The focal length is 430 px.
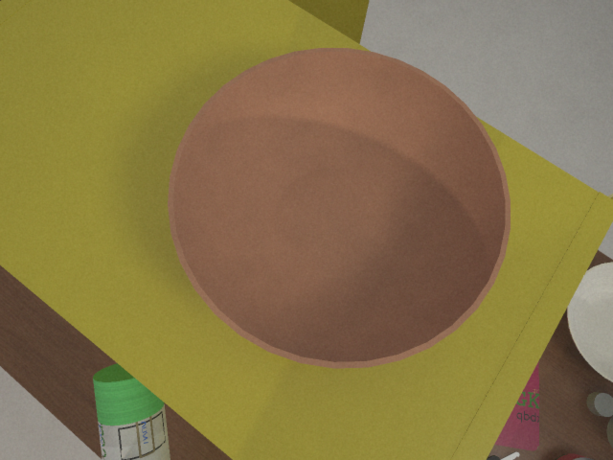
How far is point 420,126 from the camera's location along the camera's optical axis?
0.919ft

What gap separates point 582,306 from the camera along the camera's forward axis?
67.6cm

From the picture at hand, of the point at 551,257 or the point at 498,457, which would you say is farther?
the point at 498,457

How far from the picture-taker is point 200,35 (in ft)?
1.099

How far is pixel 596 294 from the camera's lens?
0.682 meters

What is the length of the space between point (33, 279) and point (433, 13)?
5.996 ft

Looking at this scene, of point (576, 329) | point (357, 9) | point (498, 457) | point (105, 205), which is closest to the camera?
point (105, 205)

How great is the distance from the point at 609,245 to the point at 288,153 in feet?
5.087

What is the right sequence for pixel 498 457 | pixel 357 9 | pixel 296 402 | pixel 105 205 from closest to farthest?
pixel 296 402 → pixel 105 205 → pixel 357 9 → pixel 498 457

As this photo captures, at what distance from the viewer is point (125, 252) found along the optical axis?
28.1 centimetres

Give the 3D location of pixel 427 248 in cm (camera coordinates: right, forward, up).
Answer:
(7.7, 27.4, -1.2)

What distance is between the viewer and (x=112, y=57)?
0.326 m

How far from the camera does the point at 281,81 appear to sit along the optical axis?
0.892 feet

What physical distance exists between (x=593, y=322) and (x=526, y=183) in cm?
49.7

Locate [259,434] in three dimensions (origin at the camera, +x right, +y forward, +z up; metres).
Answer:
(-0.028, 0.252, -0.120)

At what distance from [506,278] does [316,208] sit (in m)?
0.135

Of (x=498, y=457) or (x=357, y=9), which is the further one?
(x=498, y=457)

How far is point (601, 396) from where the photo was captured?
0.625 meters

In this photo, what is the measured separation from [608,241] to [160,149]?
1.611 meters

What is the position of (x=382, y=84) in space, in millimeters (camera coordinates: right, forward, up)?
(49, 276, 94)

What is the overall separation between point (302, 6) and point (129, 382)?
0.439 meters

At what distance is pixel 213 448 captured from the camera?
600 mm

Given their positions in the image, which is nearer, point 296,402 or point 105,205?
point 296,402
